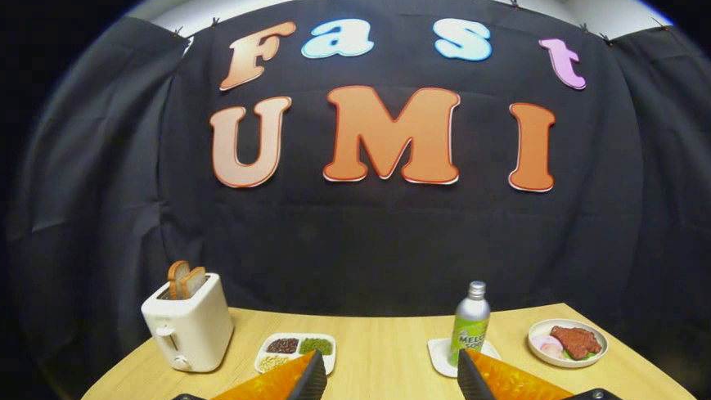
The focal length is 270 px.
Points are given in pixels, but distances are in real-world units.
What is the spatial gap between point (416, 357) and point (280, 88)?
88.7 cm

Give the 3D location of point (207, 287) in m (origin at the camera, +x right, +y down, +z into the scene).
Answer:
(-0.307, 0.183, 0.456)

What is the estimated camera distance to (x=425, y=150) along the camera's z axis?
0.689 m

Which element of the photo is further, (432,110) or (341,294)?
(341,294)

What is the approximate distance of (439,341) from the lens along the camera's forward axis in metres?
0.484

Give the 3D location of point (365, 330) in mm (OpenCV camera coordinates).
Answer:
(16, 360, 581)

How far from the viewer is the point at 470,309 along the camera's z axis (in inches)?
14.94

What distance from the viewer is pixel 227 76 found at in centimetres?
76.1

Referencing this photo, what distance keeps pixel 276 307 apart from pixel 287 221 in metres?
0.347

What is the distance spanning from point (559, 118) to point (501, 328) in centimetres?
73.2

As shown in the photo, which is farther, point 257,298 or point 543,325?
point 257,298

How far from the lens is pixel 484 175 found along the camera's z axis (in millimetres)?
671

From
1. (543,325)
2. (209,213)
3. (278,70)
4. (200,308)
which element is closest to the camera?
(200,308)

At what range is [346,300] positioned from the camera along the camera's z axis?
2.508 feet

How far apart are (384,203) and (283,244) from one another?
33.1 centimetres

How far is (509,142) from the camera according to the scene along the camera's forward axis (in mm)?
651

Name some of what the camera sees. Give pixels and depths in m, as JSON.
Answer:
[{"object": "green bottle", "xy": [470, 325], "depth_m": 0.371}, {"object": "white coaster", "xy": [443, 357], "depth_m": 0.428}, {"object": "wooden table", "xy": [385, 397], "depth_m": 0.325}, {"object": "cream toaster", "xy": [189, 332], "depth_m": 0.346}]

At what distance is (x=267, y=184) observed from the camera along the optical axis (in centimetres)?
76.5
